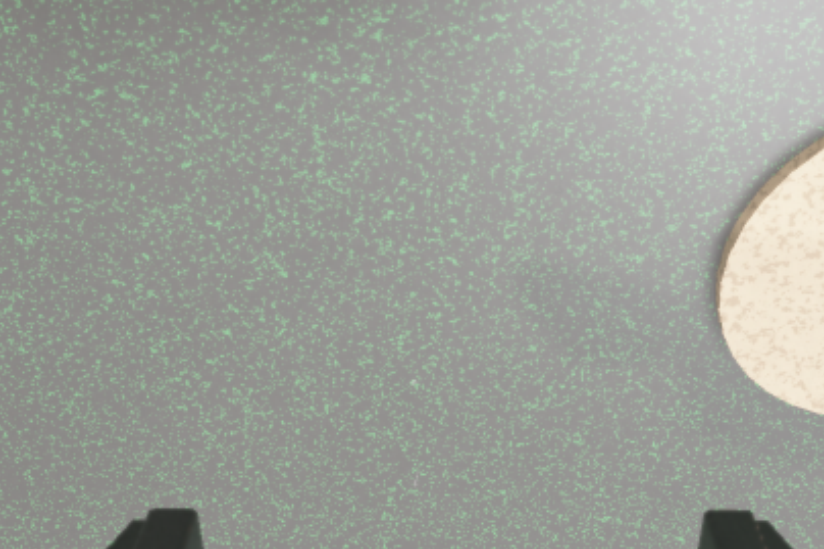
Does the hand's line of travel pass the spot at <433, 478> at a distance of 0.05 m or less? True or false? False.
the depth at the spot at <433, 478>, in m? Estimated at 0.267 m.
